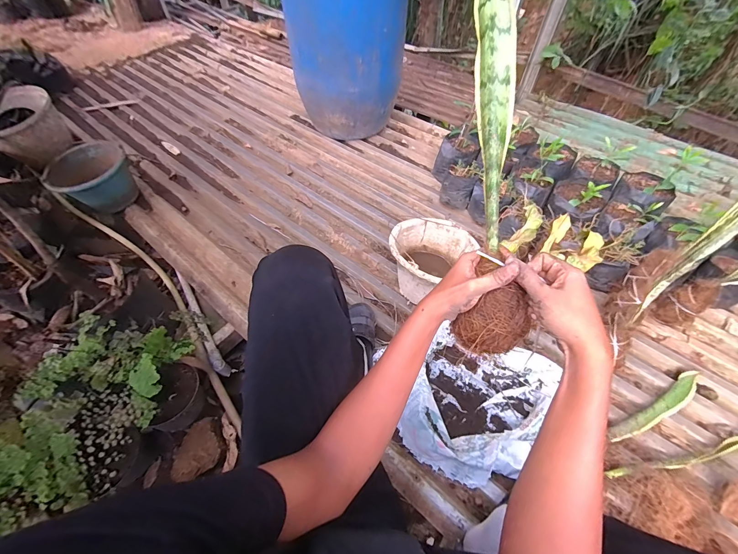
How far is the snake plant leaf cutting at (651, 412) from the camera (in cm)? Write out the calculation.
Edges: (609, 441), (699, 374)
Actual size ≈ 26.4 cm
Apparent size = sqrt((699 - 609)^2 + (441 - 374)^2) = 112 px
Focal length ≈ 320 px
Depth = focal length * actual size / apparent size = 320 * 26.4 / 112 = 75.4 cm
